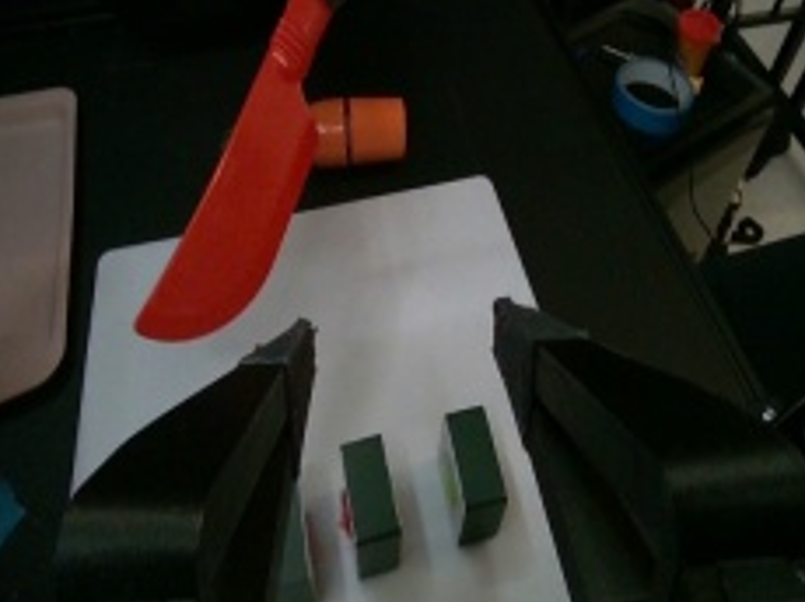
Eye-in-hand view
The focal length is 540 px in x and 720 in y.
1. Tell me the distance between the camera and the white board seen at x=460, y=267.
12.8 inches.
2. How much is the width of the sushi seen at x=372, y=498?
0.8 inches.
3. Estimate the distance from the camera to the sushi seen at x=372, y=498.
9.0 inches.
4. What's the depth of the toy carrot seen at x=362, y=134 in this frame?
13.7 inches.
